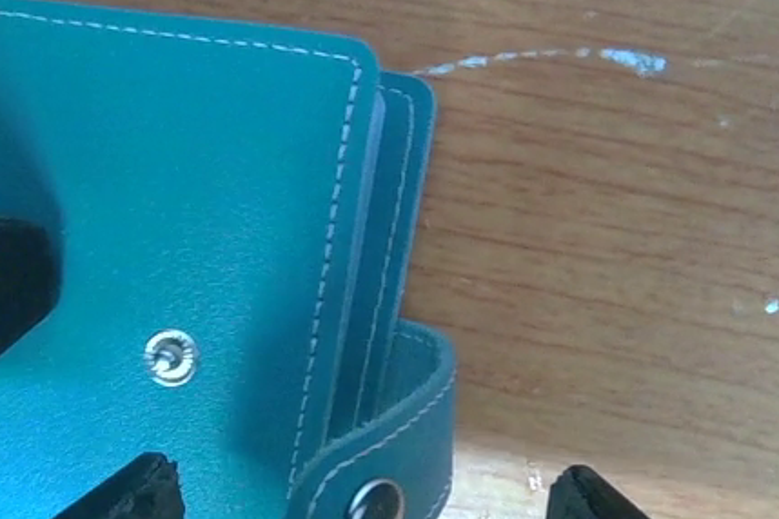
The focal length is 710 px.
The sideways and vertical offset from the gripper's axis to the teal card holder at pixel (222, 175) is 23mm to the left and 33mm up.
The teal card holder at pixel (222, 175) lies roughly 50mm from the fingertips.
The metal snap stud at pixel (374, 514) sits 88mm from the camera.
